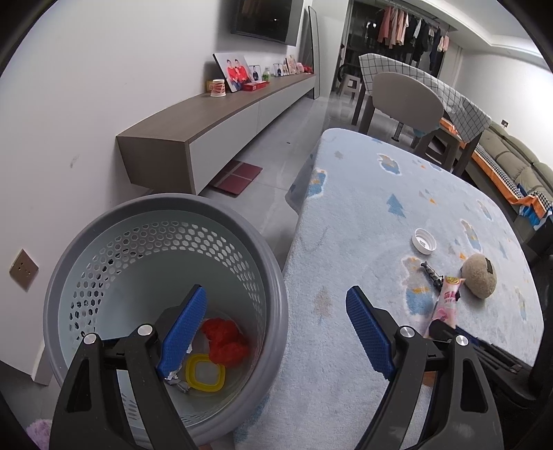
- what is distance of the grey basket located at (x=273, y=277) to the camera
A) 9 centimeters B) 17 centimeters
- B) 17 centimeters
- Depth estimate for the point at (x=215, y=102), please.
A) 143 centimeters B) 37 centimeters C) 279 centimeters D) 73 centimeters
- D) 73 centimeters
- What depth would a depth sensor at the camera report for the point at (x=108, y=269)?
A) 22 centimeters B) 35 centimeters
- A) 22 centimeters
